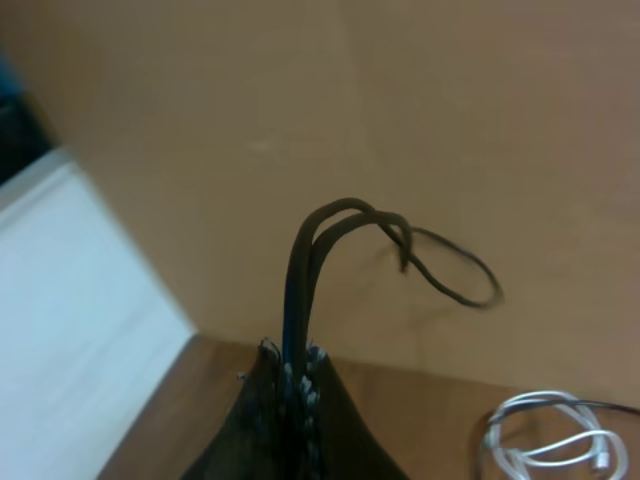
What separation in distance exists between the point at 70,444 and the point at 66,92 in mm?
454

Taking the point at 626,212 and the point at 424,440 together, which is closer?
the point at 626,212

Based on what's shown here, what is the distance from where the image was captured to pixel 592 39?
11.44 inches

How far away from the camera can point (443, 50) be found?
0.321m

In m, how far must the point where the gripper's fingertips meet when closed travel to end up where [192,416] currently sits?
0.621

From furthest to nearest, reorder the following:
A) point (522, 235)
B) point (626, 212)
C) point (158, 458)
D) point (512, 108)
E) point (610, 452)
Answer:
point (158, 458) > point (610, 452) > point (522, 235) > point (626, 212) > point (512, 108)

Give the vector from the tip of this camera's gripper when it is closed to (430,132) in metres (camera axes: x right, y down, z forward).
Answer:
(0.099, -0.124, 0.273)

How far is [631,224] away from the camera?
0.366 meters

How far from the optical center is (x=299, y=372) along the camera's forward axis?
0.086 meters

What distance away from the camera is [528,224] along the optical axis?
1.299 feet

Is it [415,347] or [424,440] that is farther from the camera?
[415,347]

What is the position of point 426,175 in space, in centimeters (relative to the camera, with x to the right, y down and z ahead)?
(9.4, -5.8, 39.7)

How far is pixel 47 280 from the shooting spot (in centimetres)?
52.5

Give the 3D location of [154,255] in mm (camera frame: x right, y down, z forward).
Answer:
(-253, 23, 641)

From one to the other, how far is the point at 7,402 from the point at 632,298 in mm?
671

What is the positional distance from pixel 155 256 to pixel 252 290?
0.540ft

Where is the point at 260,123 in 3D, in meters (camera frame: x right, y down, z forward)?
(-0.058, -0.113, 0.414)

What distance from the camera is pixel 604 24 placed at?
0.283 meters

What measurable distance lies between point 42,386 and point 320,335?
14.64 inches

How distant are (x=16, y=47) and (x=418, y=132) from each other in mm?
439

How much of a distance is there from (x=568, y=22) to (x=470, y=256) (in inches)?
8.67

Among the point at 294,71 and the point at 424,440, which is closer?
the point at 294,71

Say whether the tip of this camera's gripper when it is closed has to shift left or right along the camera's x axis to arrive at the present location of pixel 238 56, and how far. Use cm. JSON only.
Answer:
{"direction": "left", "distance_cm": 6.5}

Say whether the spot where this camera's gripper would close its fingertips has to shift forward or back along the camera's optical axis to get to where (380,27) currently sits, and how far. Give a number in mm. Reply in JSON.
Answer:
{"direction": "forward", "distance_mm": 230}

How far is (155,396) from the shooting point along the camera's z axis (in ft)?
2.251

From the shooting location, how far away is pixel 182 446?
604 millimetres

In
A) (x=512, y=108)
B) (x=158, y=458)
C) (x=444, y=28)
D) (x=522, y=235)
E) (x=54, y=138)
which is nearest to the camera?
(x=444, y=28)
